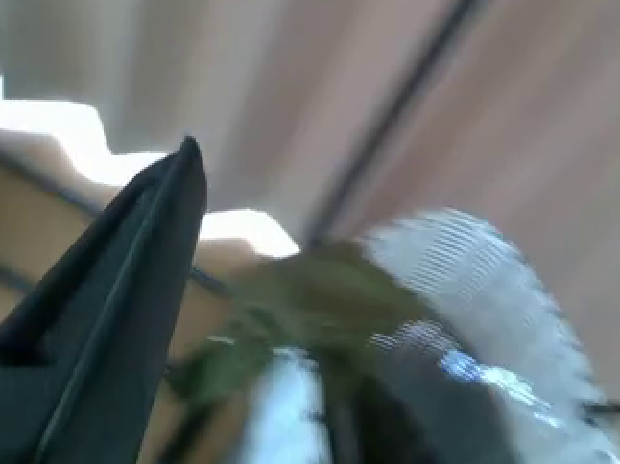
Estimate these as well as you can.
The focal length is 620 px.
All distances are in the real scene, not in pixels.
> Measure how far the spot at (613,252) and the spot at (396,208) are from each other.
13.8in.
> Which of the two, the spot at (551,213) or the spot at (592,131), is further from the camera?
The spot at (551,213).
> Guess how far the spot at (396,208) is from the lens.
39.8in.
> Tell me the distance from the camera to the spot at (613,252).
36.5in.
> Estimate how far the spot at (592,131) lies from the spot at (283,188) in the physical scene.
19.8in.
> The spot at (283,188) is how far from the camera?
41.6in.
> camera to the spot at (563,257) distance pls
38.1in.
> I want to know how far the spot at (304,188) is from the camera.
41.0in.
